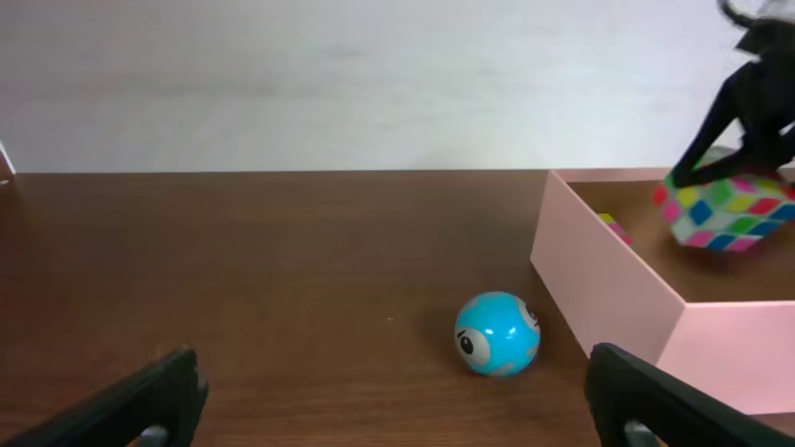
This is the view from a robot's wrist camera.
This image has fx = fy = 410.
Question: Looking at the image, how far left or right of the fingertips is the multicoloured puzzle cube at <722, 212>?
A) right 0.225 meters
B) left 0.225 meters
Answer: A)

Question: Looking at the image, how far left or right of the fingertips is the blue ball?
A) right 0.066 meters
B) left 0.066 meters
Answer: A)

Question: Looking down the gripper's axis, how far ahead of the tips is the blue ball?
A) 0.137 meters
B) 0.263 meters
Answer: A)

Question: Report the distance the multicoloured puzzle cube at <722, 212> lies ahead of the fingertips along the gripper's heading.
A) 0.345 meters
B) 0.182 meters
Answer: B)

